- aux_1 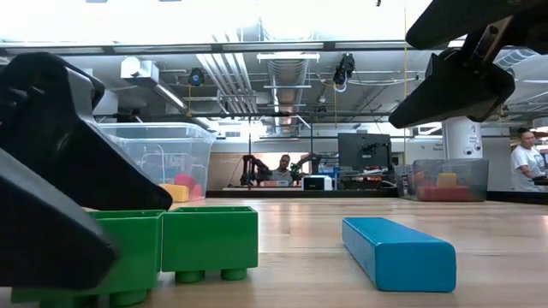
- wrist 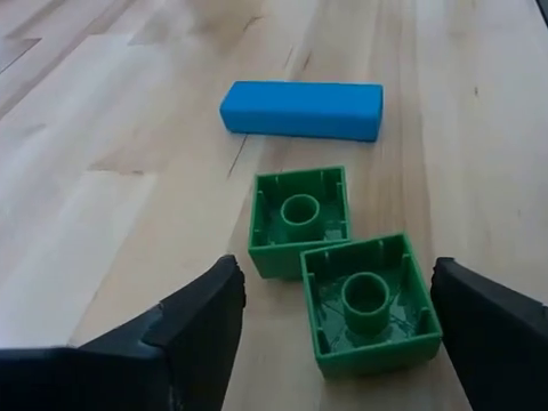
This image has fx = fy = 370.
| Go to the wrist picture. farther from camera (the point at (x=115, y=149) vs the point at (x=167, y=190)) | The point at (x=115, y=149). |
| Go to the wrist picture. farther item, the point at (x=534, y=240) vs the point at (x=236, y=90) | The point at (x=236, y=90). |
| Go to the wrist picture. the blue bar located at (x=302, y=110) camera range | 0.17 meters. |
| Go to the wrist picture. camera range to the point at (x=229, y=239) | 0.15 meters. |
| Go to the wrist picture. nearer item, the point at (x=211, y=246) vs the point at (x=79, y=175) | The point at (x=211, y=246). |
